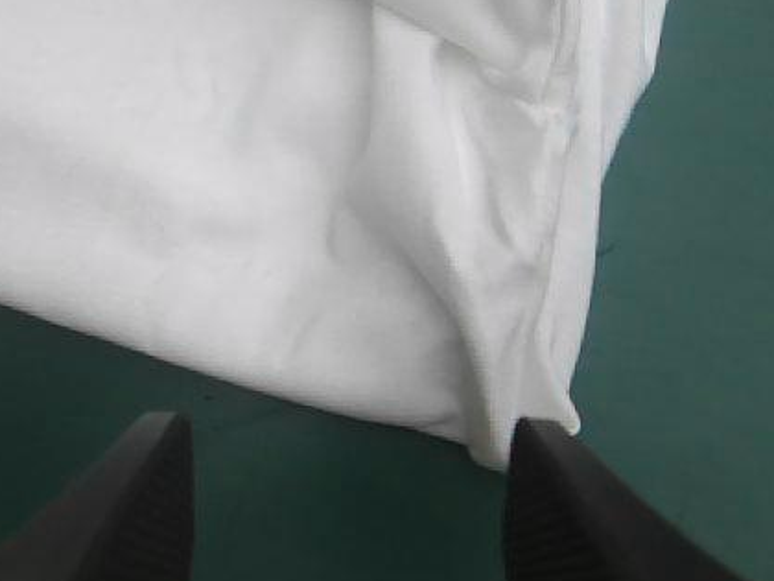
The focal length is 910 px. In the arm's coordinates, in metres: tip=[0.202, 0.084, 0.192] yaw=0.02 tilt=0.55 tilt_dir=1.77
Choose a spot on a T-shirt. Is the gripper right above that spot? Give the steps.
T-shirt: at (30, 118)
Spot straight below the gripper: (387, 447)
Error right in the image: about -0.095 m
Error up in the image: about 0.084 m
Image right, in the arm's axes = (cos(yaw), sin(yaw)) = (cos(0.02), sin(0.02)) = (1.000, 0.020)
Image up, in the arm's axes = (-sin(yaw), cos(yaw)) = (-0.020, 1.000)
Move = error right * image right + error up * image up = -0.095 * (1.000, 0.020) + 0.084 * (-0.020, 1.000) = (-0.097, 0.082) m
Target = tip + move = (0.202, 0.084) + (-0.097, 0.082) = (0.105, 0.166) m
Length of the move = sqrt((-0.097)^2 + 0.082^2) = 0.127 m
Lined up (within 0.02 m)? 0.127 >= 0.02, so no
